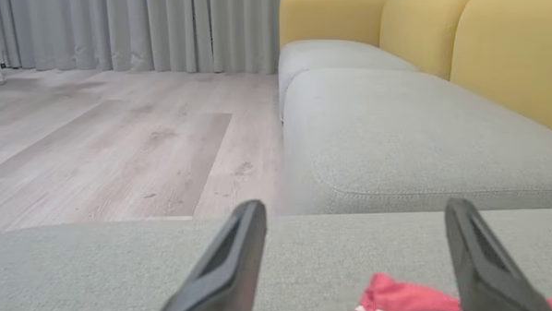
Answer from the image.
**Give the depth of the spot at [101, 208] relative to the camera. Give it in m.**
1.381

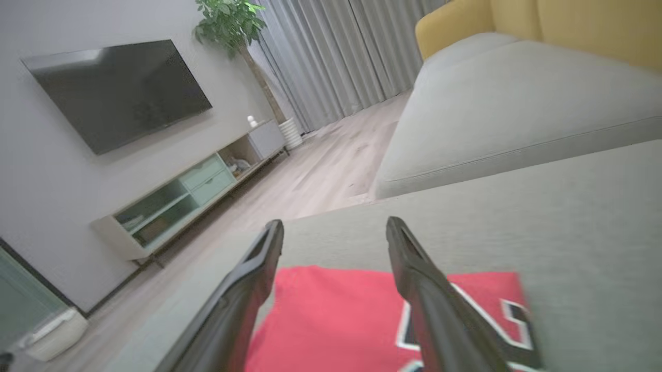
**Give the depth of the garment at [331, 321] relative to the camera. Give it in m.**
0.187

